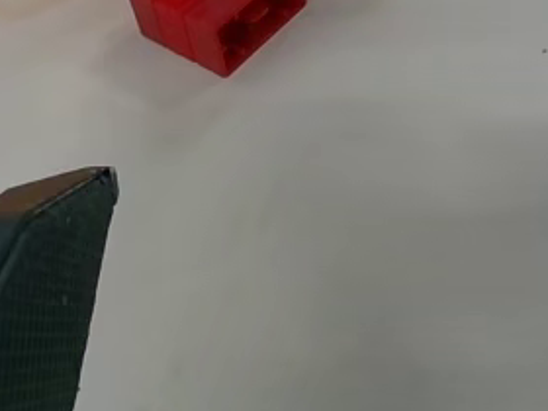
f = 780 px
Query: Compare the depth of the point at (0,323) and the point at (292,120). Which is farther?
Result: the point at (292,120)
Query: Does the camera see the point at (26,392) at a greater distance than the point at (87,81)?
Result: no
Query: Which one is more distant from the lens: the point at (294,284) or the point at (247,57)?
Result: the point at (247,57)
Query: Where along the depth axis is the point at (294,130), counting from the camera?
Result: 15.7 centimetres
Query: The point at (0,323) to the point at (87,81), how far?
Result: 11.6 centimetres
